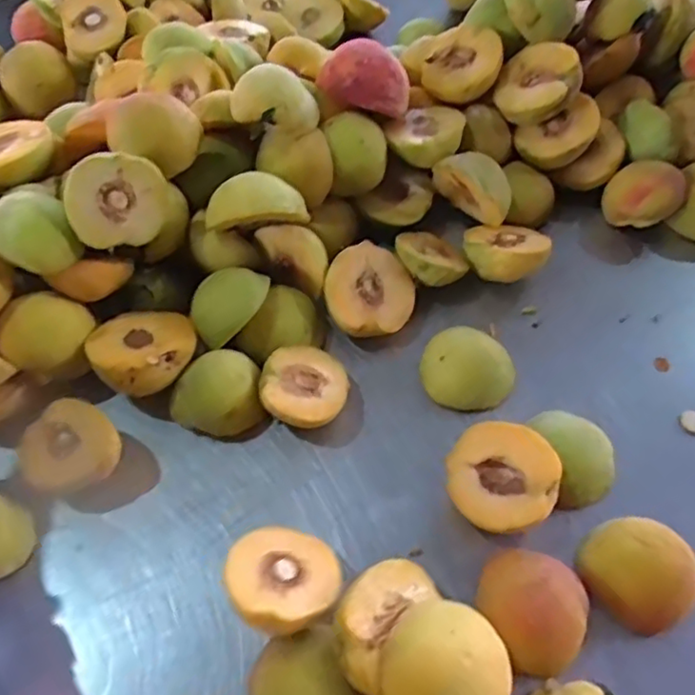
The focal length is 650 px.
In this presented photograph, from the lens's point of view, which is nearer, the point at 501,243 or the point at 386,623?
the point at 386,623

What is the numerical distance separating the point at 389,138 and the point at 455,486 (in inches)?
9.88

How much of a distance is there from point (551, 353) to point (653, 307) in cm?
8.6

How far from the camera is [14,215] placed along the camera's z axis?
1.268 feet

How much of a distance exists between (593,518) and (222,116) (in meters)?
0.35

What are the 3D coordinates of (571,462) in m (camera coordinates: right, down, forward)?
(0.132, 0.067, 0.381)

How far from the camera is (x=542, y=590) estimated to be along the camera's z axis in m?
0.34

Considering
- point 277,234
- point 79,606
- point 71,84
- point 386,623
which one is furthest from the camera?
point 71,84

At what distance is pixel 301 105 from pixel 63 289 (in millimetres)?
198

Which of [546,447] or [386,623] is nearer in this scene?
[386,623]

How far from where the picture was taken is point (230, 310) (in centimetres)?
42.3

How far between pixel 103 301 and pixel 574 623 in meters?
0.35

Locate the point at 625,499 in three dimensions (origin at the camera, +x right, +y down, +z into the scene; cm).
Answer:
(16.6, 9.1, 38.8)

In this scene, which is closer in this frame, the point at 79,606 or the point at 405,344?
the point at 79,606

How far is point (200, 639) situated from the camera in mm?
351

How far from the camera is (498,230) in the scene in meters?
0.46

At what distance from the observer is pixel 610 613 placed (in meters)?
0.35

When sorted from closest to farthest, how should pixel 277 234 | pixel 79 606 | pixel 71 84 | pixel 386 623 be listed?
pixel 386 623 < pixel 79 606 < pixel 277 234 < pixel 71 84

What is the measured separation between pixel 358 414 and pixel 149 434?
13.6 cm

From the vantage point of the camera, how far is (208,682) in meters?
0.34

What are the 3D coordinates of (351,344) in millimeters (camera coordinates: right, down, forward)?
(3, -2, 452)

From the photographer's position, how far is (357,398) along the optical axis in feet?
1.41

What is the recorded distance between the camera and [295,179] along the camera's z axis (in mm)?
436
